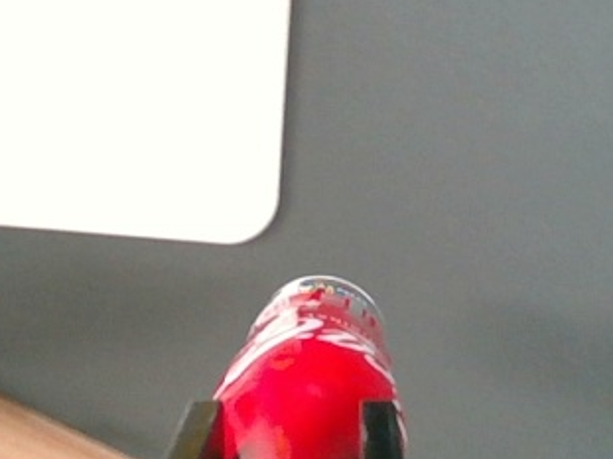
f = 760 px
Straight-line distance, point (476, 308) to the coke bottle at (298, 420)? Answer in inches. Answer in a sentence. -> They're about 15.3 in apart.
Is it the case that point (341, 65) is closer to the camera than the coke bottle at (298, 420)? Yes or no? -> no
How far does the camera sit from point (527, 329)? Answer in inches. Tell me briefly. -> Depth: 20.6 in.
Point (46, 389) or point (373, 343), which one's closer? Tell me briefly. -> Going with point (373, 343).
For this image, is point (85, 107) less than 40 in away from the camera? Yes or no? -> yes
